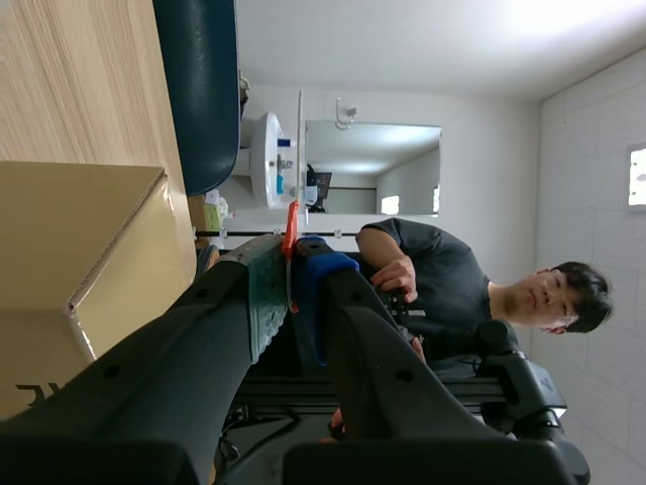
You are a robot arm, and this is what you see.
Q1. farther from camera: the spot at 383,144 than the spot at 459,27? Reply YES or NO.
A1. YES

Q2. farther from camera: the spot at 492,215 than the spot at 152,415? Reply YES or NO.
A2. YES

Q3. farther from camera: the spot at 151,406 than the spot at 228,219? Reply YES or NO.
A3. NO

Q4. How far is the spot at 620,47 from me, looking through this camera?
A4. 1.95 metres

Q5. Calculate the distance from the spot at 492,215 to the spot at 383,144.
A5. 0.91 metres

